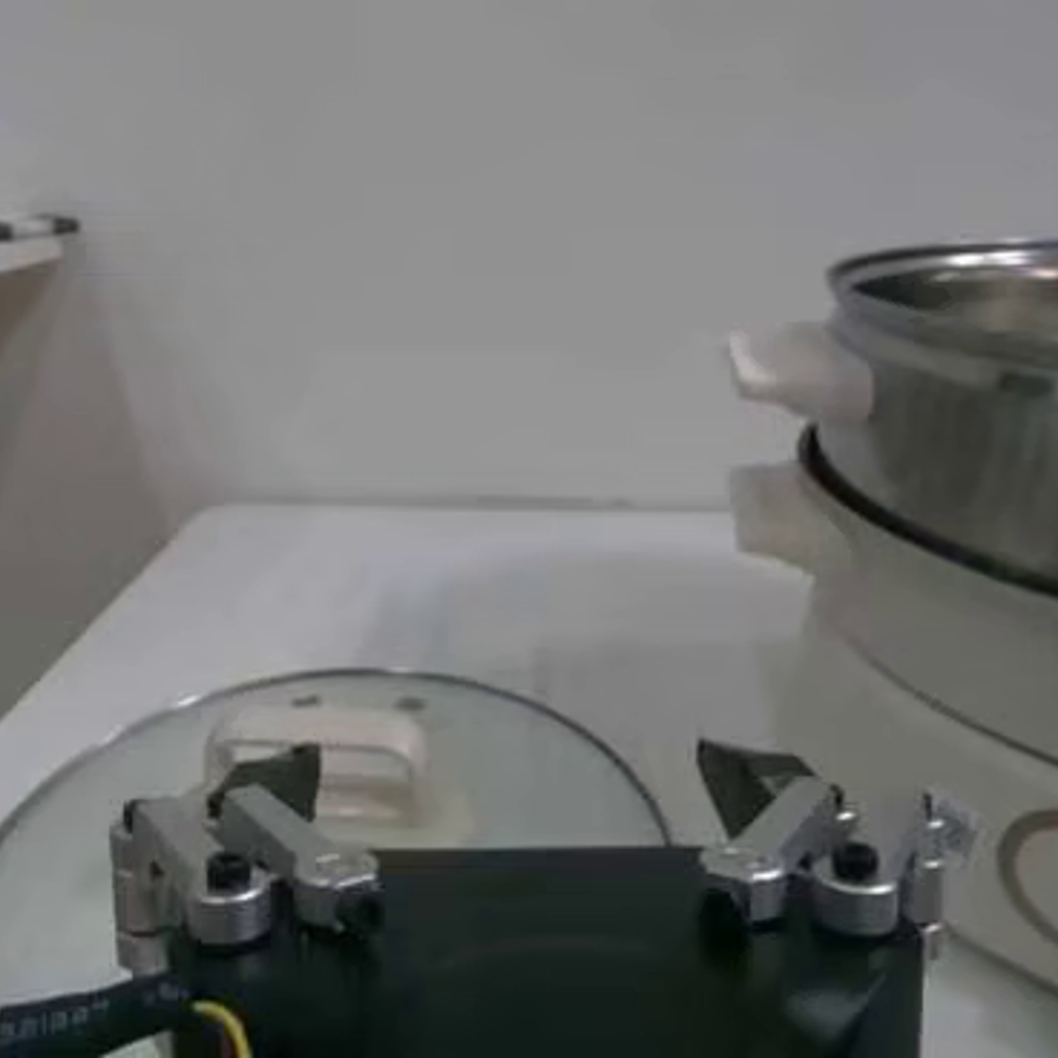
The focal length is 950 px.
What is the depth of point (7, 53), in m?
0.652
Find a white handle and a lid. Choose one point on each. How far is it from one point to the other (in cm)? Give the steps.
White handle: pixel (794, 372), depth ≈ 33.5 cm
Lid: pixel (475, 737), depth ≈ 45.5 cm
Offset in the image plane ≈ 19.1 cm
Depth offset = 45.5 - 33.5 = 12.0 cm
Distance = sqrt(offset in the image plane^2 + depth offset^2) = sqrt(19.1^2 + 12.0^2) = 22.6 cm
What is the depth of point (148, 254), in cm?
69.9
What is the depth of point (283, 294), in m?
0.701
